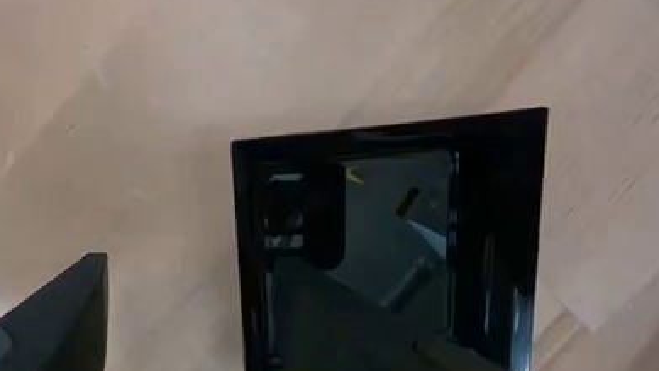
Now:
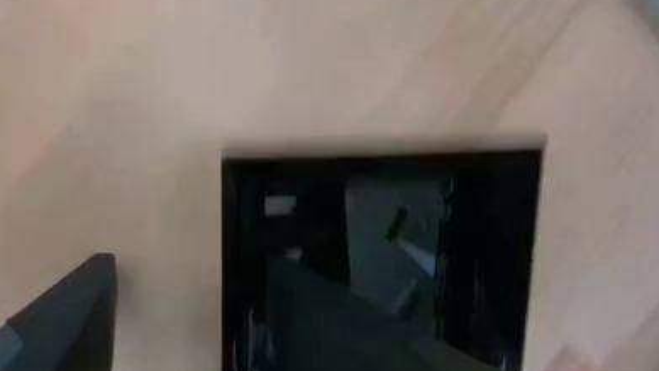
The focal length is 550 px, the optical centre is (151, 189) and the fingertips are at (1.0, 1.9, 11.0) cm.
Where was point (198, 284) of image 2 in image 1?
[209, 255]
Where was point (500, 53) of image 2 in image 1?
[513, 22]
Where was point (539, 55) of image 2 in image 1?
[556, 21]
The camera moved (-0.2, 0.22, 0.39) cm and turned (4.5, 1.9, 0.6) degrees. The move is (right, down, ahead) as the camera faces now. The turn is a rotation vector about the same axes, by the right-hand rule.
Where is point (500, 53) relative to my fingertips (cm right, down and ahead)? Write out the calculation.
Match in image 1: (513, 22)
Lens distortion: small
Corrected for the turn = (513, 22) rotated by (-4.5, -1.9, -0.6) degrees = (479, 68)
Disparity in x = 479 − 500 = -21 px
Pixels from centre = 479 − 151 = 328 px
Depth = (focal length × move right − pixels from centre × move ahead) / disparity = (550 × (-0.2) − 328 × 0.39) / (-21) = (-110 − 127.92) / (-21) = -237.92 / (-21) = 11.3 cm
Right of the camera = (x − centre x) × depth / focal length = (500 − 151) × 11.3 / 550 = 7.2 cm
Down from the camera = (y − centre y) × depth / focal length = (53 − 189) × 11.3 / 550 = -2.8 cm
From the fingertips = (right, down, depth) − fingertips = (7.2, -2.8, 11.3) − (1.0, 1.9, 11.0) = (6.2, -4.7, 0.3) cm
Between the fingers? no
